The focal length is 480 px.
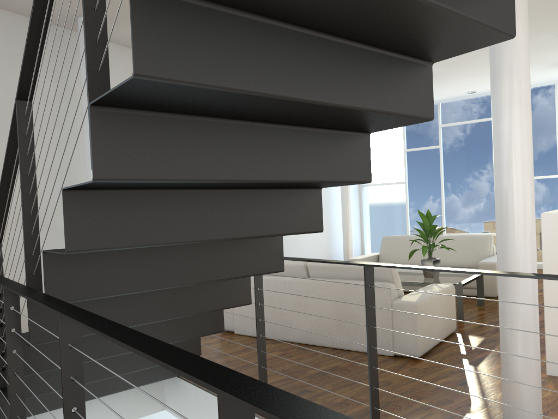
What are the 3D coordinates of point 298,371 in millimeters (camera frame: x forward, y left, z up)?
(2759, -114, -850)

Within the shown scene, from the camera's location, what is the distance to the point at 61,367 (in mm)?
1100

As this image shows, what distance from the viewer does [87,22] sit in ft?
3.44

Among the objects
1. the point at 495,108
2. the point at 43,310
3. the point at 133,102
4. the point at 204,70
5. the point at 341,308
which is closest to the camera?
the point at 204,70

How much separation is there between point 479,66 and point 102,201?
5.07 metres

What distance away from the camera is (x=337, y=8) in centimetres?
100

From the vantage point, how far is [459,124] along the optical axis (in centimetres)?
698

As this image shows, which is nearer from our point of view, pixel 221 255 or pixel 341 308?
pixel 221 255

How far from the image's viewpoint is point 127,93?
3.15ft

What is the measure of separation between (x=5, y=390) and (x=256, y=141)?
1.75 metres

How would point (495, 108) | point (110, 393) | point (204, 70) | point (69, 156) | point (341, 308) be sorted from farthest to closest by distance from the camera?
point (69, 156) → point (341, 308) → point (110, 393) → point (495, 108) → point (204, 70)

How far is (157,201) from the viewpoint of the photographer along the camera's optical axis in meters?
1.40

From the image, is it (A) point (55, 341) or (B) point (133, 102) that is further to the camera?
(A) point (55, 341)

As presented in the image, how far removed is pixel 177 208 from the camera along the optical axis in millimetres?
1442

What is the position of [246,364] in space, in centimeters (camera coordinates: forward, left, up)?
(293, 20, -86)

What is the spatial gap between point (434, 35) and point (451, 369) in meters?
2.03

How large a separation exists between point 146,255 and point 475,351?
88.4 inches

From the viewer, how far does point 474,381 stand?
247 centimetres

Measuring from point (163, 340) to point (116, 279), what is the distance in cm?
72

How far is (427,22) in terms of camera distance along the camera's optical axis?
1.10 metres

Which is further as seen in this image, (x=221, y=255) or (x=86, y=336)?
(x=86, y=336)

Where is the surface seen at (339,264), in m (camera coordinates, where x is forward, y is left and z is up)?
(3.19, -0.40, -0.28)

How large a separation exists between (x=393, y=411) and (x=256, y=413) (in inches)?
72.9
